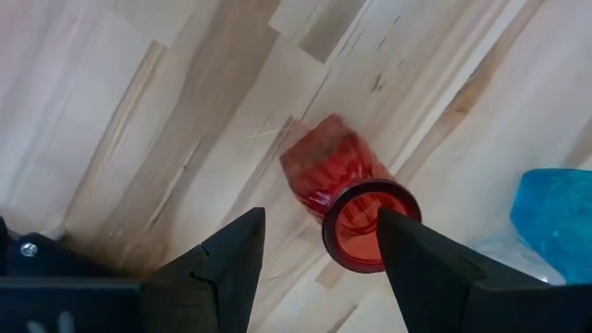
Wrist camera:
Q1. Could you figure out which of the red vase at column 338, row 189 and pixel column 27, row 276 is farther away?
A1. Pixel column 27, row 276

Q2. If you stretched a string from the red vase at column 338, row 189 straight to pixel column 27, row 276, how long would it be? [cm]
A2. ~21.5 cm

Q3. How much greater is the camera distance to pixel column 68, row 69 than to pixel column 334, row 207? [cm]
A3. ~7.6 cm

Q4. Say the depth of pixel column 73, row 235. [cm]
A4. ~22.0 cm

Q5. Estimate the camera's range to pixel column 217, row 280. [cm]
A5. ~6.0 cm

